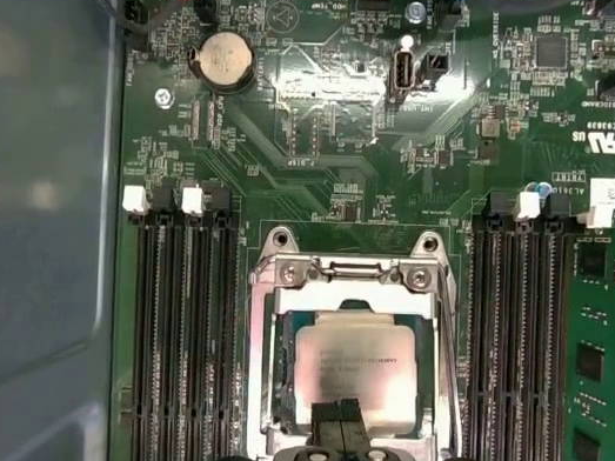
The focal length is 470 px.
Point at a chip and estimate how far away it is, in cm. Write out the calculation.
Location: (552, 47)
Opposite edges: (535, 52), (567, 52)
Span in the image = 567 - 535 = 32 px
Physical span ≈ 1.2 cm
Depth = focal length × physical span / span in the image = 470 × 1.2 / 32 = 17.6 cm
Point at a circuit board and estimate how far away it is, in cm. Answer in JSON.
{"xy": [327, 155], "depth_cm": 17.6}
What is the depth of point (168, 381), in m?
0.173
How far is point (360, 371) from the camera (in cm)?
16.6
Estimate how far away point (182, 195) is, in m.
0.164
